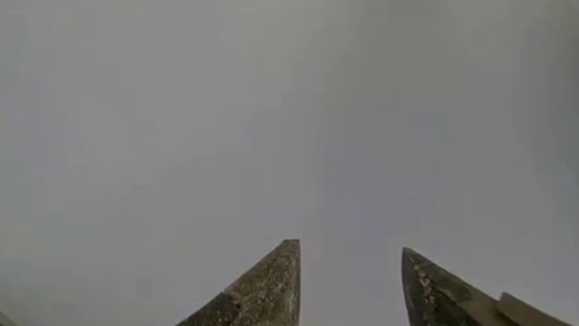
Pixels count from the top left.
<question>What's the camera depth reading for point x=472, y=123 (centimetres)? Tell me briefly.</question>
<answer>Close to 33.2 centimetres.</answer>
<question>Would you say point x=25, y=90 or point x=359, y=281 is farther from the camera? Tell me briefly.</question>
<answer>It would be point x=25, y=90.</answer>
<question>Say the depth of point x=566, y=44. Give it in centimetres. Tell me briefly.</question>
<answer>Point x=566, y=44 sits about 41.5 centimetres away.</answer>
